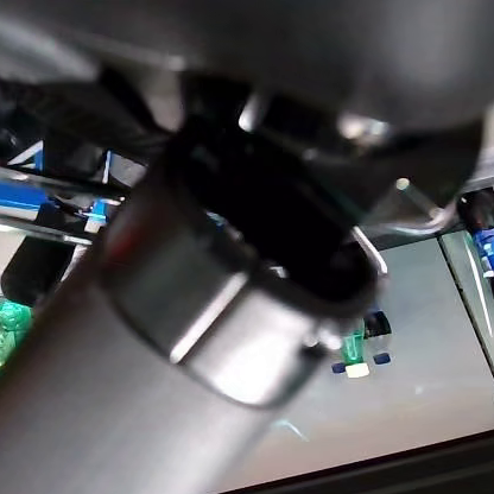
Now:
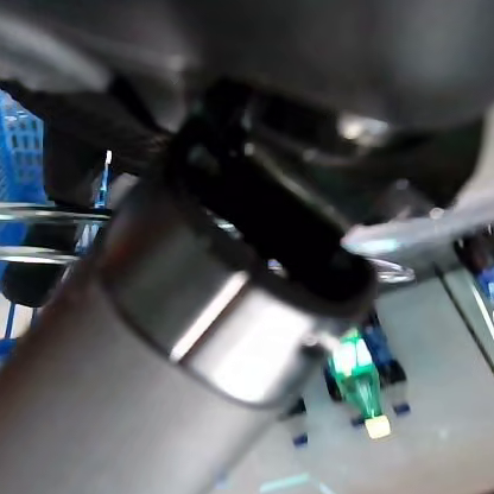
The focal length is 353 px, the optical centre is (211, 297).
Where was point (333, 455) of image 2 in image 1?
[312, 397]
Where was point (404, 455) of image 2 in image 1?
[379, 401]
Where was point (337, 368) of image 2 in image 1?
hidden
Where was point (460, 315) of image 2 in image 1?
[451, 274]
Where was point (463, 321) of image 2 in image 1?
[454, 280]
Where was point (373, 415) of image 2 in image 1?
[354, 361]
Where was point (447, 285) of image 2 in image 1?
[443, 245]
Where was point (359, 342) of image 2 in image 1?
hidden
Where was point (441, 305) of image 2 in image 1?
[434, 263]
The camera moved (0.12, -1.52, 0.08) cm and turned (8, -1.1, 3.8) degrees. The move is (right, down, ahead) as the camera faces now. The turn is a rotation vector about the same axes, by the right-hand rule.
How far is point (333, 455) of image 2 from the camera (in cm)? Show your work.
Same point in image 1: (312, 397)
Lens distortion: small
Corrected for the turn = (312, 397) rotated by (-8, 1.1, -3.8) degrees = (333, 446)
Parallax in y = 446 - 455 = -9 px, too small to triangulate
Estimated depth ~ 65.8 cm
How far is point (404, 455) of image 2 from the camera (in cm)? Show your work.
Same point in image 1: (379, 401)
Lens distortion: small
Corrected for the turn = (379, 401) rotated by (-8, 1.1, -3.8) degrees = (405, 446)
Parallax in y = 446 - 455 = -9 px, too small to triangulate
Estimated depth ~ 64.4 cm
